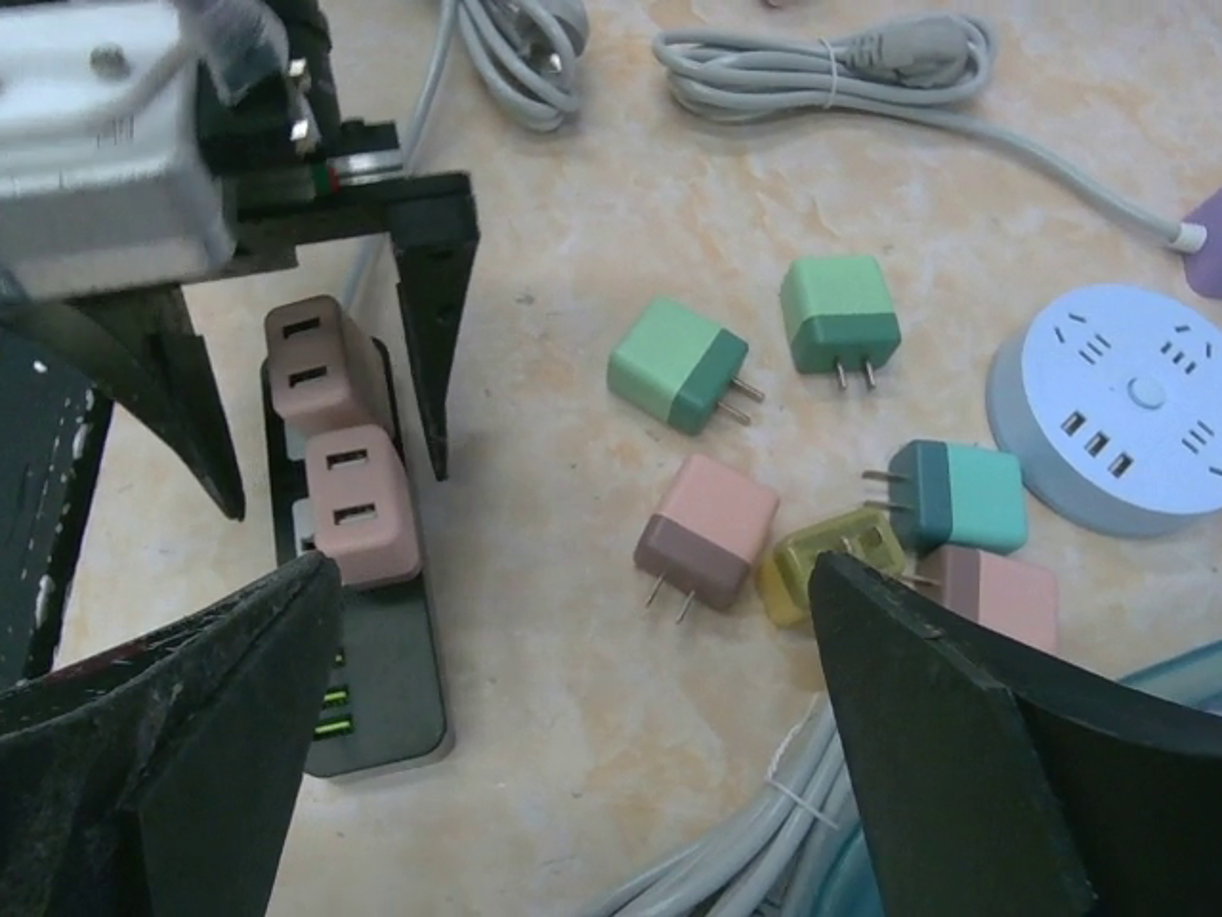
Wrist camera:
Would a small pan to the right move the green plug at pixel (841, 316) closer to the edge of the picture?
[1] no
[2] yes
[1] no
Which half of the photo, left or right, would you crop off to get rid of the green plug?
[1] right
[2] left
[1] right
